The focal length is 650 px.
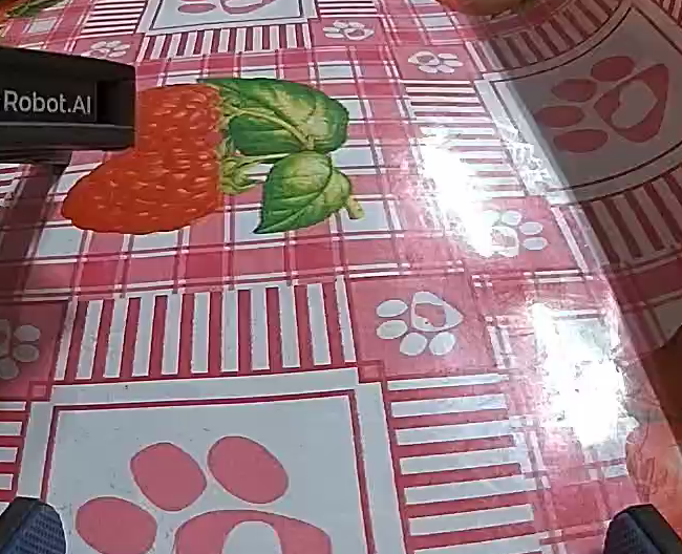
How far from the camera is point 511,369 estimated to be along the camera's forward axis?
14.0 cm

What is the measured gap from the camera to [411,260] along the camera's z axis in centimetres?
16.2

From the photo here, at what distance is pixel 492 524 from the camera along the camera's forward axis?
115mm

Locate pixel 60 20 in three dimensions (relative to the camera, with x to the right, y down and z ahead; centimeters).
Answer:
(-12.9, -12.1, 26.5)

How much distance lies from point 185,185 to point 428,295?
0.078 metres

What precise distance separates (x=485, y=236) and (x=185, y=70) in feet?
0.426

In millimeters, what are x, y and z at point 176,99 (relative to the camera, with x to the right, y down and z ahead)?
(-56, -62, 213)

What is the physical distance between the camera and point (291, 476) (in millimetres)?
121

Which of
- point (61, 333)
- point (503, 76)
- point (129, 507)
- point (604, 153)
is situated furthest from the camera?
point (503, 76)

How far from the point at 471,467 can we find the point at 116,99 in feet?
0.349

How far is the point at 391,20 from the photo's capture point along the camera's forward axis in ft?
0.857

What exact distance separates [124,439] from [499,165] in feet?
0.431

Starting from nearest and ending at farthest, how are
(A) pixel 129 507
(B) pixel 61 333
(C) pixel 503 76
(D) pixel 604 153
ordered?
(A) pixel 129 507, (B) pixel 61 333, (D) pixel 604 153, (C) pixel 503 76

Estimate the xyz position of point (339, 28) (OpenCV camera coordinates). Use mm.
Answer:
(0, -102, 254)

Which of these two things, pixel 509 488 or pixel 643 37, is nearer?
pixel 509 488

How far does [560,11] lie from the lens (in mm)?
233

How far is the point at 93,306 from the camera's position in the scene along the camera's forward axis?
0.491 ft

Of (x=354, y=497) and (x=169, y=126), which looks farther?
(x=169, y=126)

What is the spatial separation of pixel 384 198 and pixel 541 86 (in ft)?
0.277

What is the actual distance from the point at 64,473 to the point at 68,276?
2.22 inches

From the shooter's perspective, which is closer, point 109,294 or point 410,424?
point 410,424

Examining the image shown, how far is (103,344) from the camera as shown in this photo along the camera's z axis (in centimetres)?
14.2

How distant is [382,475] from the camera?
0.401ft
